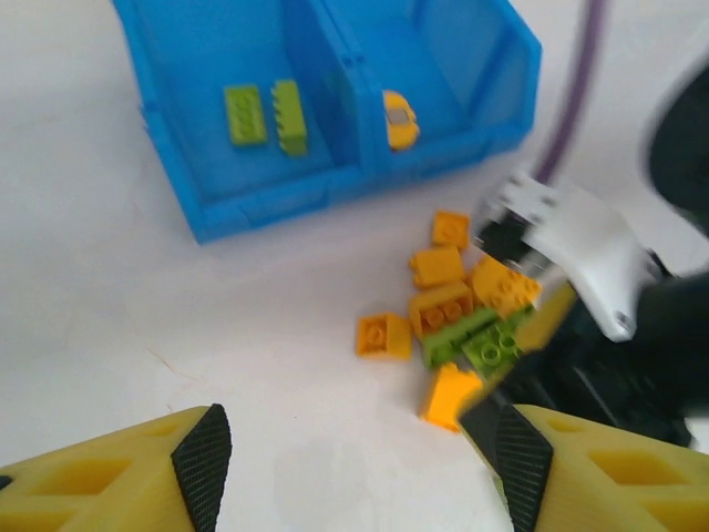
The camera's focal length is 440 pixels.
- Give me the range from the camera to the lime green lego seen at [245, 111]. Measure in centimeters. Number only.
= 41
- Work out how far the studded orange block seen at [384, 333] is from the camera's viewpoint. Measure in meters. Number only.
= 0.34
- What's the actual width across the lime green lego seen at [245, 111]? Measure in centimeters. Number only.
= 3
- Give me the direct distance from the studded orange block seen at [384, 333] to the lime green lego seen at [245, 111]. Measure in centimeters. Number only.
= 25
